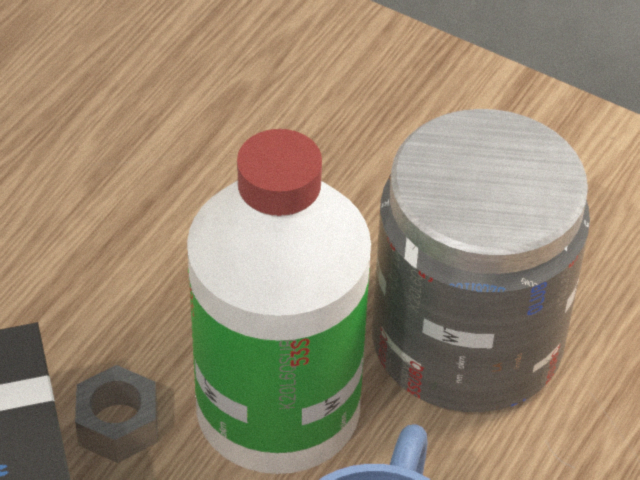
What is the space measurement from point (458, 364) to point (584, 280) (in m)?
0.104

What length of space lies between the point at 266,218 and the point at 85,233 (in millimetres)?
188

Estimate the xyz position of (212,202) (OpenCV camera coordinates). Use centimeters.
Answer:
(-4.0, -1.4, 67.7)

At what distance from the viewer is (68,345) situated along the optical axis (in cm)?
77.5

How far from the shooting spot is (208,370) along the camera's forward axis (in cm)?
70.3

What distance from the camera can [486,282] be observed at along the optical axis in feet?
2.259

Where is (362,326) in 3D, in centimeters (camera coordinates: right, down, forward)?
(1.6, 3.3, 69.8)

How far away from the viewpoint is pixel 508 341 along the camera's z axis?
714mm

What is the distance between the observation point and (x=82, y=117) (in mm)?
861

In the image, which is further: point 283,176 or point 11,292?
point 11,292

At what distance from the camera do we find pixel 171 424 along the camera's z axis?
75.0cm

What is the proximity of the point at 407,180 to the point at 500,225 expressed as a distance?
4.1cm

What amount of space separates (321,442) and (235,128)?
192mm

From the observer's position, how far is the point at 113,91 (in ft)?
2.862

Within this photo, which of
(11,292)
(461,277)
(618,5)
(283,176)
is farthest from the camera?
(618,5)

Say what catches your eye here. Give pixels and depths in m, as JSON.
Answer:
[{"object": "bottle", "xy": [278, 309], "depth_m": 0.655}, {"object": "jar", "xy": [478, 259], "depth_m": 0.680}]

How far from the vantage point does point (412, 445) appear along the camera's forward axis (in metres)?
0.664

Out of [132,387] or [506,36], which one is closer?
[132,387]
